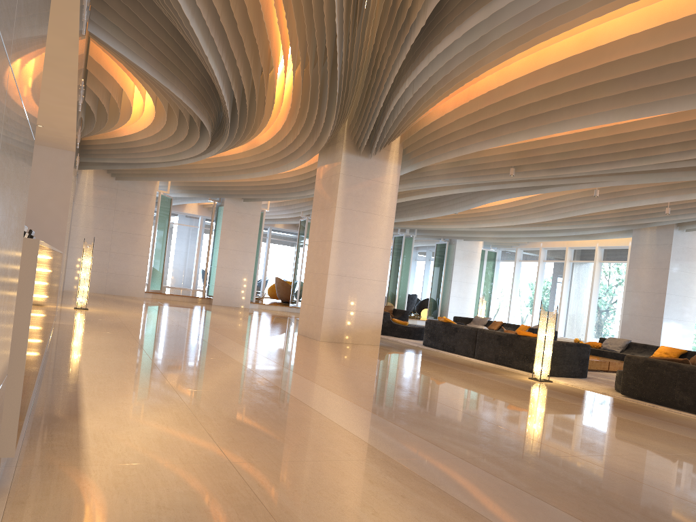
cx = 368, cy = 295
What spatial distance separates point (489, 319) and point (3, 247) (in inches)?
724

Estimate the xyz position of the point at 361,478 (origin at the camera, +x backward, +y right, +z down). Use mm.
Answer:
(-3242, -41, 981)

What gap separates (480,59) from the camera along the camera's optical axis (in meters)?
6.78

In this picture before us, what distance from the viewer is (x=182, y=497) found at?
8.70 ft

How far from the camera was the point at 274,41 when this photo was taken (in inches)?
315

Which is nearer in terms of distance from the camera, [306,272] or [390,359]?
[390,359]

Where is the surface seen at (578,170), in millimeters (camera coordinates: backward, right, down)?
(-10455, 3641, -2166)

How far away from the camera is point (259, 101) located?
38.4 ft

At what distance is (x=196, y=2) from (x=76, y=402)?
156 inches

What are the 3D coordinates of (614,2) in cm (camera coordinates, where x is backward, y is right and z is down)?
(-570, 232, -278)

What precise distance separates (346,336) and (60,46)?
7.51 meters

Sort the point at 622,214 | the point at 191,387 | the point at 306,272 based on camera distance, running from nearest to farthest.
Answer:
the point at 191,387, the point at 306,272, the point at 622,214

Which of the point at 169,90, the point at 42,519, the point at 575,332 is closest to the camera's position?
the point at 42,519

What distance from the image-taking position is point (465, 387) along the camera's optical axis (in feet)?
23.8

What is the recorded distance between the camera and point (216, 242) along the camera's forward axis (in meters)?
20.1

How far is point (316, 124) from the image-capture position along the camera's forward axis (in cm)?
1096

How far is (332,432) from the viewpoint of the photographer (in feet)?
13.8

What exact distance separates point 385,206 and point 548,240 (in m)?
10.9

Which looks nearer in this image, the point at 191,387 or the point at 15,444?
the point at 15,444

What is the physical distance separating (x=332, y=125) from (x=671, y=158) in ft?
16.9

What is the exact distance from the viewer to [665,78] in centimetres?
661

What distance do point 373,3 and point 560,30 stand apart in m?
2.24

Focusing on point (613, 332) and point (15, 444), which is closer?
point (15, 444)
